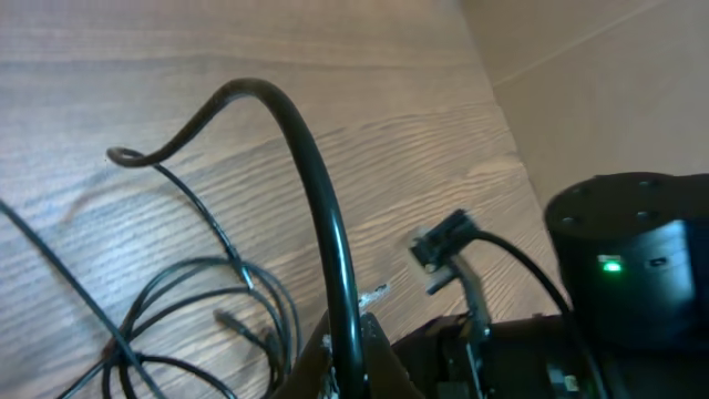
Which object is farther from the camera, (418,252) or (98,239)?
(98,239)

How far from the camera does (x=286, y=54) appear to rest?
1.424ft

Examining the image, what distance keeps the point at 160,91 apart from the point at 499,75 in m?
0.720

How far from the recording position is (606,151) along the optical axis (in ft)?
2.325

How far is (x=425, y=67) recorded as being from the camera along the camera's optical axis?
64.2 centimetres

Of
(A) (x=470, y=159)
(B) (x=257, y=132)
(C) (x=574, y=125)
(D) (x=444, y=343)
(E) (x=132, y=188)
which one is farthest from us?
(C) (x=574, y=125)

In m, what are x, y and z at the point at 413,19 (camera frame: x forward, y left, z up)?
(0.661, -0.107, 0.333)

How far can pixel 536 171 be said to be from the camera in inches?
31.83

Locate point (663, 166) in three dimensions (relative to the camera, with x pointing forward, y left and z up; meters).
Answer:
(0.656, -0.567, 0.061)

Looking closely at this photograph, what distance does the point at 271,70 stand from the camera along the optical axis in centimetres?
41.4

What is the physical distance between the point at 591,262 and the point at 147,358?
294 millimetres

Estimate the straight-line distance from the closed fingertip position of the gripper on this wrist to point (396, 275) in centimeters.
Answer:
37.2

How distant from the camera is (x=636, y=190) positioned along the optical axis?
6.39 inches

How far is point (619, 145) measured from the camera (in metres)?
0.692

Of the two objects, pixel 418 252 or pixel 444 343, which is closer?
pixel 444 343

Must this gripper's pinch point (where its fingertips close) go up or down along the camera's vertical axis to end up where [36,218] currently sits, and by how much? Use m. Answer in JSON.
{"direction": "up", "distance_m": 0.021}

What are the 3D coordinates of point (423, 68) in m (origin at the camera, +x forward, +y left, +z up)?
(0.638, -0.121, 0.234)

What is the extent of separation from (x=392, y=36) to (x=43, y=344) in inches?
22.93

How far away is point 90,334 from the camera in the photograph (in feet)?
0.816

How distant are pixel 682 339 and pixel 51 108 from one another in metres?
0.412

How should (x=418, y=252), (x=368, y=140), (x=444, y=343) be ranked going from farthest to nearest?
(x=368, y=140) → (x=418, y=252) → (x=444, y=343)

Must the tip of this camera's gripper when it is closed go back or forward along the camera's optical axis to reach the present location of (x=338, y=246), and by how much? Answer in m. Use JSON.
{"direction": "back", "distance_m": 0.018}

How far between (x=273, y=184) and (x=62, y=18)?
21.8cm

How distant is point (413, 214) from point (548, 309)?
412 millimetres

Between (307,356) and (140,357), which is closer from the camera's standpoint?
(307,356)

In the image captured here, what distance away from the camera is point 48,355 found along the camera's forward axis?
232 mm

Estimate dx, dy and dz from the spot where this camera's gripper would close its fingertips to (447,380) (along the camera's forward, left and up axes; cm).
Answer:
(9.6, -5.0, -6.3)
